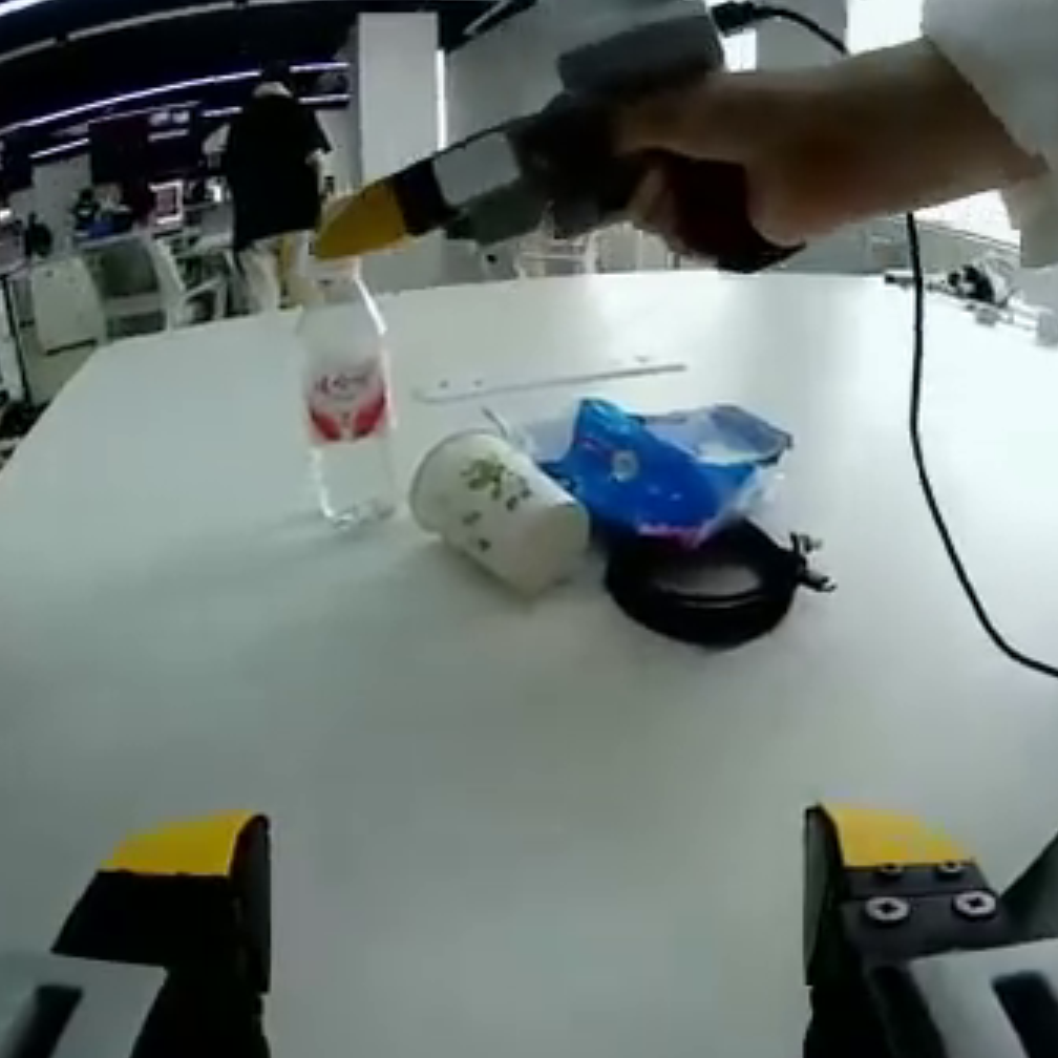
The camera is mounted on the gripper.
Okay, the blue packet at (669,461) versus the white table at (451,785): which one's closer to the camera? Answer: the white table
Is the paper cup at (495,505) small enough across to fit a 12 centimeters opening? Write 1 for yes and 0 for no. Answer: 1
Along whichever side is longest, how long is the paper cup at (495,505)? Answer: 10.5 centimeters
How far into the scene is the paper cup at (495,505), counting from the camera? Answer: 33.6 centimeters
